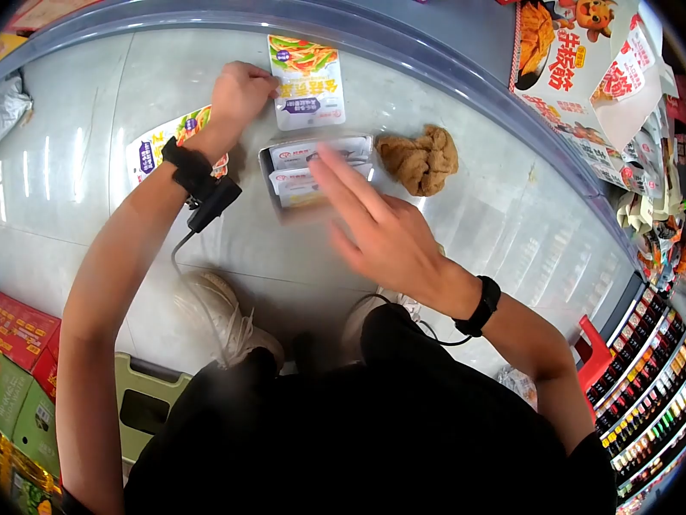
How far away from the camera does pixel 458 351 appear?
722mm

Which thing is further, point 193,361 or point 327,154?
point 193,361

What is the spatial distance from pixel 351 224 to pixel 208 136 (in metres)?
0.162

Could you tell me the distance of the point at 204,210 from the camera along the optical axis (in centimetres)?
24.8

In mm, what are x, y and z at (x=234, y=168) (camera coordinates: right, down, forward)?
(-159, -131, 350)

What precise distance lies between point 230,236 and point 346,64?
32.4 centimetres

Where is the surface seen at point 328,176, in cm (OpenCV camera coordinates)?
(-1.2, -7.0, 22.1)

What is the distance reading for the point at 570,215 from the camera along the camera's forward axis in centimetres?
57.6

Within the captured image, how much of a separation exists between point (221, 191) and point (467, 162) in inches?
16.11

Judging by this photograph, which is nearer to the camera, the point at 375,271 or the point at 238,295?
the point at 375,271

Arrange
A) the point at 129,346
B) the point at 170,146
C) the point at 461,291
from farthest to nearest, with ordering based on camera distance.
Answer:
the point at 129,346 → the point at 461,291 → the point at 170,146

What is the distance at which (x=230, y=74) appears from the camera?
22.7 centimetres

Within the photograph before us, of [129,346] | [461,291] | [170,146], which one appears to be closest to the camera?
[170,146]

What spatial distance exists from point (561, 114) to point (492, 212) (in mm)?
332

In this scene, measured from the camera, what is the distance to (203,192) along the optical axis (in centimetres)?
23.8

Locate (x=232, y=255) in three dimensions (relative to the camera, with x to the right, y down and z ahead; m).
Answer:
(-0.184, -0.004, 0.417)

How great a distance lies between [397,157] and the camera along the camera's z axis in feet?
1.181

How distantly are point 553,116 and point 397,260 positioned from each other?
9.71 inches

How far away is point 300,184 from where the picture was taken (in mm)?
257

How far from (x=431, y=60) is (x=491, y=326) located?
0.937 feet

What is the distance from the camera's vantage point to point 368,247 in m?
0.233

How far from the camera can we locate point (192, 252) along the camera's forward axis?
396 mm
